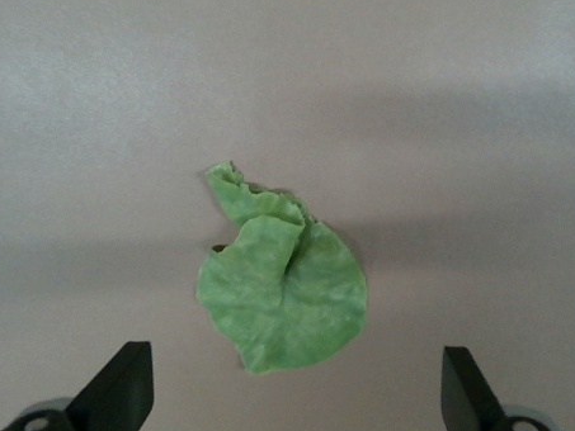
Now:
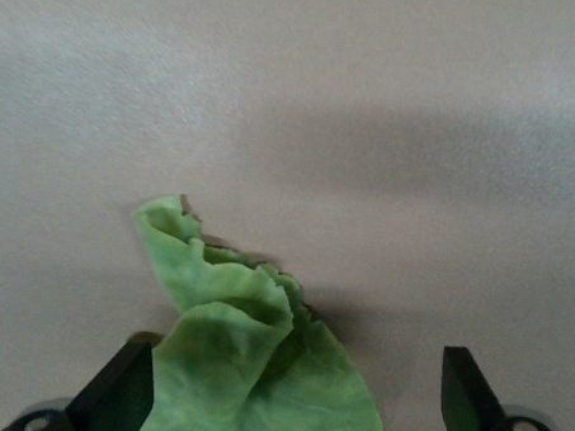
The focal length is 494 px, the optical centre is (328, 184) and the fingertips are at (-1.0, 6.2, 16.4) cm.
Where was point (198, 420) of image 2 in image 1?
[258, 288]
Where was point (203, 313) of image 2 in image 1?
[254, 223]
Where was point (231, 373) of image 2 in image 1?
[274, 256]
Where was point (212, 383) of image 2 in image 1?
[264, 263]
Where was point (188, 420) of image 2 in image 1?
[253, 289]
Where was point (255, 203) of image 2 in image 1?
[274, 159]
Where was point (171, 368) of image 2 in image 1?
[240, 258]
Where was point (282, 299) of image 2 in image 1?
[297, 211]
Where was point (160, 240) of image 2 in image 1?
[222, 186]
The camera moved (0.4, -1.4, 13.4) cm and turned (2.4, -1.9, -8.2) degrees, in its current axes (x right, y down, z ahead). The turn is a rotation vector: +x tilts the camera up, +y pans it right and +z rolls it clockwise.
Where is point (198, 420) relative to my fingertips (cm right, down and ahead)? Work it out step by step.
Same point in image 1: (258, 288)
Lens distortion: small
With the camera's turn undone = (258, 288) rotated by (-2.4, 1.9, 8.2) degrees = (258, 299)
Parallax in y = 299 - 420 = -121 px
Pixels from centre = 299 - 184 = 115 px
Depth = (focal length · move down - pixels from centre · move ahead) / parallax = (494 · (-1.4) - 115 · 13.4) / (-121) = (-691.6 - 1541) / (-121) = -2232.6 / (-121) = 18.5 cm
Right of the camera = (x - centre x) · depth / focal length = (198 - 328) · 18.5 / 494 = -4.9 cm
Down from the camera = (y - centre y) · depth / focal length = (420 - 184) · 18.5 / 494 = 8.8 cm
Offset = (right, down, depth) - fingertips = (-4.9, 8.8, 18.5) - (-1.0, 6.2, 16.4) = (-3.9, 2.6, 2.1) cm
If I closed now, would that point be between the fingertips? no
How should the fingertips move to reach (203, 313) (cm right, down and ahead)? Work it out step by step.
Same point in image 1: (254, 223)
Lens distortion: small
With the camera's turn undone = (254, 223) rotated by (-2.4, 1.9, 8.2) degrees = (264, 234)
Parallax in y = 234 - 313 = -79 px
Pixels from centre = 234 - 184 = 50 px
Depth = (focal length · move down - pixels from centre · move ahead) / parallax = (494 · (-1.4) - 50 · 13.4) / (-79) = (-691.6 - 670) / (-79) = -1361.6 / (-79) = 17.2 cm
Right of the camera = (x - centre x) · depth / focal length = (203 - 328) · 17.2 / 494 = -4.4 cm
Down from the camera = (y - centre y) · depth / focal length = (313 - 184) · 17.2 / 494 = 4.5 cm
Offset = (right, down, depth) - fingertips = (-4.4, 4.5, 17.2) - (-1.0, 6.2, 16.4) = (-3.4, -1.7, 0.8) cm
If I closed now, would that point be between the fingertips? maybe
